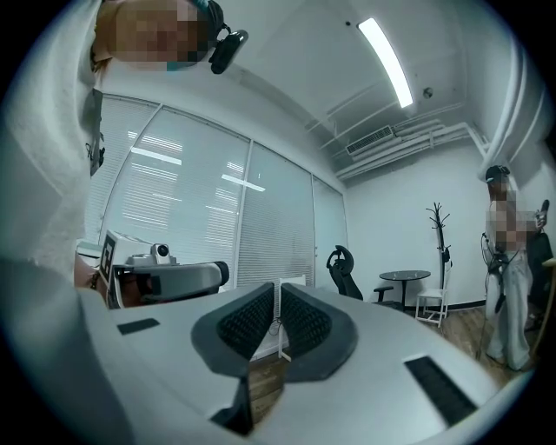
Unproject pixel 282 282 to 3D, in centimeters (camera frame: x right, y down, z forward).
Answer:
(7.1, 64.2, 120.4)

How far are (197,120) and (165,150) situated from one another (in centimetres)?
51.1

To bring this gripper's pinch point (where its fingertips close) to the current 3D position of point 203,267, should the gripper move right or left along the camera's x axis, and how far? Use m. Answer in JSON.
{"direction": "left", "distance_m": 0.060}

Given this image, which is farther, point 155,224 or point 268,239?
point 268,239

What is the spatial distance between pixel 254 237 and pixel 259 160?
2.923 feet

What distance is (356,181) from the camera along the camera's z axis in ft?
8.96

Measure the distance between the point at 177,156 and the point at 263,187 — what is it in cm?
89.0

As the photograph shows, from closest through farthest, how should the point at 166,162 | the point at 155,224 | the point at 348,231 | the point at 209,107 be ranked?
the point at 155,224, the point at 166,162, the point at 209,107, the point at 348,231

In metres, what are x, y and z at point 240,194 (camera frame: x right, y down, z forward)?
(-0.342, -0.218, 1.230)

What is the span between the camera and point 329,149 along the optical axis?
2735 millimetres

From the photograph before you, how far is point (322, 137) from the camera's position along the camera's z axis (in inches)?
98.00

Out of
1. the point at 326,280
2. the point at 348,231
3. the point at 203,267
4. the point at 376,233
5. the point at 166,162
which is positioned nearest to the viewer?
the point at 203,267

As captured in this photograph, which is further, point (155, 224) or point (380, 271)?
point (380, 271)

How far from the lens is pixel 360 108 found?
1.68 metres

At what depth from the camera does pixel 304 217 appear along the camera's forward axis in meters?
1.73

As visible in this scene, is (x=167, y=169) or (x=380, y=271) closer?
(x=167, y=169)

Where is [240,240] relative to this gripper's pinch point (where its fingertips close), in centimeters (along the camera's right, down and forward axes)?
(-30.5, 15.5, 101.4)

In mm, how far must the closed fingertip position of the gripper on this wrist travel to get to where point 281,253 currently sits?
1316

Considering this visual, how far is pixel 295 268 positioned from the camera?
1452 millimetres

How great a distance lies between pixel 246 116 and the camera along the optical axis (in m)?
1.46

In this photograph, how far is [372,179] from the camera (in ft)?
8.01

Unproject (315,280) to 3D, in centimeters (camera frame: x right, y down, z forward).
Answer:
(54.2, 85.8, 162.1)

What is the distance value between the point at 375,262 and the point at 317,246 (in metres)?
1.36

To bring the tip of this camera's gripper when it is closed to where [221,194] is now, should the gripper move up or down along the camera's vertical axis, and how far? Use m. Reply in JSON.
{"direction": "up", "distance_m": 0.255}

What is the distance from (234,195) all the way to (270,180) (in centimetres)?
49.3

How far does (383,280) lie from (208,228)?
9.244 ft

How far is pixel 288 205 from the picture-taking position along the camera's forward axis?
159.5 cm
